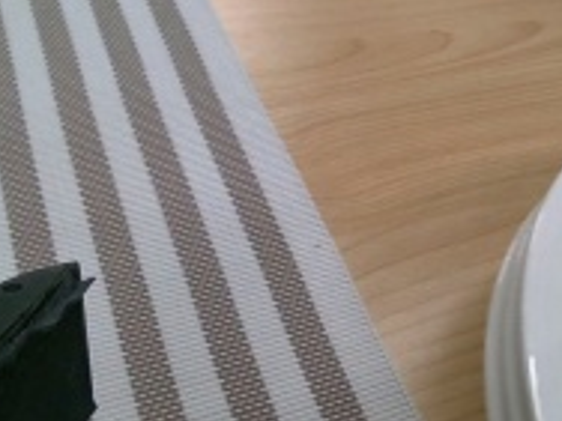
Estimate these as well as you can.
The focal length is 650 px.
Say whether the point at (288, 398) sits closer to the lens than the point at (548, 67) does.
a: No
b: Yes
b
Which one is farther, camera-wise: the point at (273, 16) or the point at (198, 413)?
a: the point at (198, 413)
b: the point at (273, 16)
b
What's the depth to the point at (428, 392)?
a: 4.0cm
b: 17.8cm
c: 10.9cm
d: 6.6cm
b
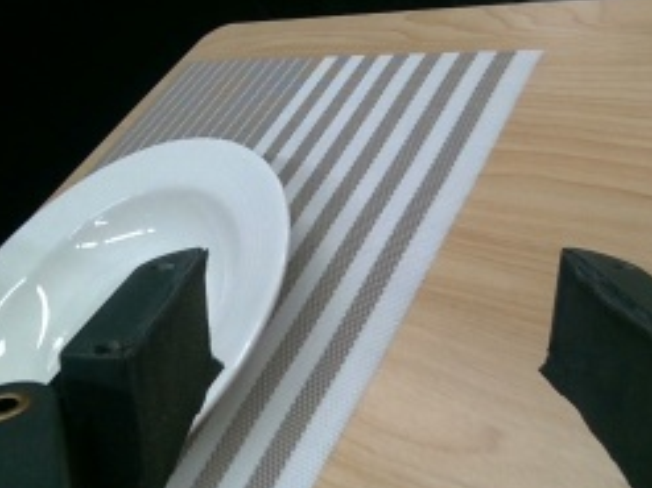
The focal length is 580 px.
Say whether the point at (146, 396) sits closer to the lens than the point at (59, 296) does.
a: No
b: Yes
b
Which one is farther, camera-wise: the plate at (104, 265) or the point at (465, 428)?
a: the plate at (104, 265)
b: the point at (465, 428)
a
What's the depth to the point at (523, 449)?
a: 18.0cm
b: 38.0cm
c: 26.1cm
a
